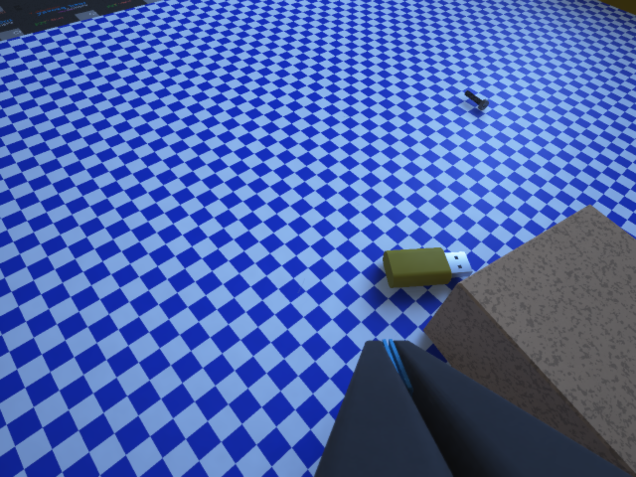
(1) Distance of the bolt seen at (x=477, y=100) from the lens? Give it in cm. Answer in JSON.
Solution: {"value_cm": 27}
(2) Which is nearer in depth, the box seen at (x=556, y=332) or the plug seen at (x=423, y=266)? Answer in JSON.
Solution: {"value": "box"}
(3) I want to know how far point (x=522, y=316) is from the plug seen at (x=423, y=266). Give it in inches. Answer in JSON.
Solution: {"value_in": 2}
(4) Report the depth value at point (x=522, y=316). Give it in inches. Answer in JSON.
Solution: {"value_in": 5}
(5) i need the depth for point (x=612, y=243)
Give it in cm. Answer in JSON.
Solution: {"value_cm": 15}
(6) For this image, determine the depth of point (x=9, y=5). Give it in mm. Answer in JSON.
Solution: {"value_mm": 1872}
